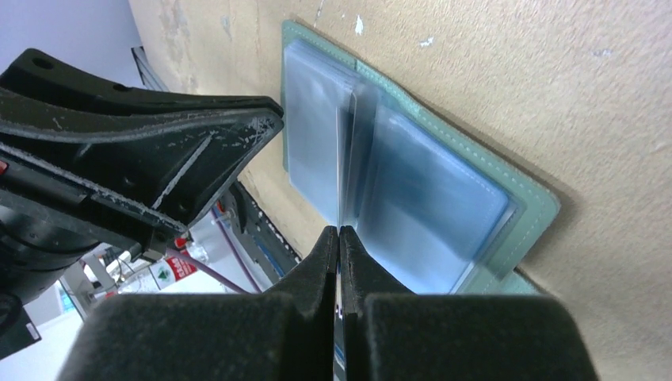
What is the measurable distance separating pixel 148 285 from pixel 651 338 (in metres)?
0.89

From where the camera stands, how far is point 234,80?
11.13 inches

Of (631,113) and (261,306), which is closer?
(261,306)

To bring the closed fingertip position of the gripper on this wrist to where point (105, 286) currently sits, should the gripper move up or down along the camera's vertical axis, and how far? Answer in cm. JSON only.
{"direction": "down", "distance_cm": 28.2}

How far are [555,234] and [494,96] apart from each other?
50mm

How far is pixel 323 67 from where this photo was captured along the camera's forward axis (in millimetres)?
160

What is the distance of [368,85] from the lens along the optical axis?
5.84 inches

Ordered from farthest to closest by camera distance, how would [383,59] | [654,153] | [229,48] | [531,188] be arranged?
[229,48] → [383,59] → [531,188] → [654,153]

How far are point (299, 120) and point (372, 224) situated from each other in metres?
0.07

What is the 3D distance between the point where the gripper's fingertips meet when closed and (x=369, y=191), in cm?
3.1

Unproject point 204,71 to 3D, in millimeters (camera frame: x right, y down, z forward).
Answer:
(-135, -122, 336)

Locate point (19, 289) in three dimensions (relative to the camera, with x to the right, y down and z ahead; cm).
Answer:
(-19.0, 5.5, 20.0)

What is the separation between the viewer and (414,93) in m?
0.14

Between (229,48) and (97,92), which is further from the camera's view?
(229,48)

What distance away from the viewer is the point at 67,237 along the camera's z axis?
181 mm

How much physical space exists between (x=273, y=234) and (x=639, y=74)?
0.32 meters

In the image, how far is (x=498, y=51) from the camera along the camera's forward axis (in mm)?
104

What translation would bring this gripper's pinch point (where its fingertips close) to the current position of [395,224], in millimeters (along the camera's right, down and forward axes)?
(27, -2, 12)

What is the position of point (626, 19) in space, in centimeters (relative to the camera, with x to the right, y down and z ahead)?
(6.5, -4.0, 7.8)

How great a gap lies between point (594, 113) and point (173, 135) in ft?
0.55

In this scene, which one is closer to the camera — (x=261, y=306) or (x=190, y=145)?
(x=261, y=306)

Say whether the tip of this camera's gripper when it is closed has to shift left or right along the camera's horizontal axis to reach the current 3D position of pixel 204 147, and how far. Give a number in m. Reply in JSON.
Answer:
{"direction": "left", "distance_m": 0.069}

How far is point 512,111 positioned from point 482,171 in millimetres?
22

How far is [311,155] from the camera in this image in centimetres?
19.3

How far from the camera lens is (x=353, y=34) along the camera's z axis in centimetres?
15.1

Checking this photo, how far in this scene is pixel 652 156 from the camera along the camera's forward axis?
8.4 centimetres

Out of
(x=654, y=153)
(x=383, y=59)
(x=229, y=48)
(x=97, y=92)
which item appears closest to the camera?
(x=654, y=153)
